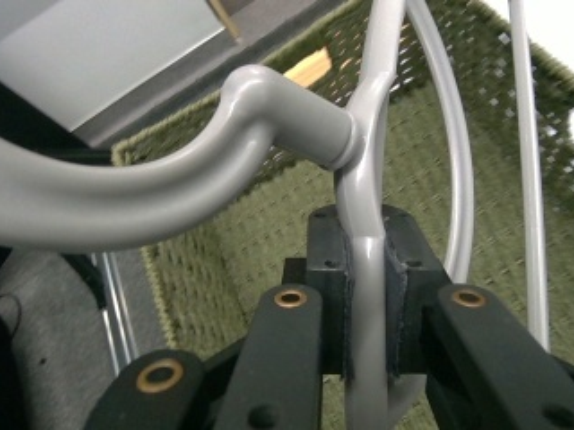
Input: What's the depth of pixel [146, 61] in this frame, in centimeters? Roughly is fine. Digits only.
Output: 134
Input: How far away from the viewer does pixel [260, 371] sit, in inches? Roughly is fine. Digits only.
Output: 2
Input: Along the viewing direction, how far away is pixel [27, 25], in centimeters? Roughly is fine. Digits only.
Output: 113
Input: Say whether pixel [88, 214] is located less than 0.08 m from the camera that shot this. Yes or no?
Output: Yes
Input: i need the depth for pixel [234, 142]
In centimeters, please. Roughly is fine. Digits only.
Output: 7
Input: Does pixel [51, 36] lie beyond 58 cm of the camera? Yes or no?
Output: Yes
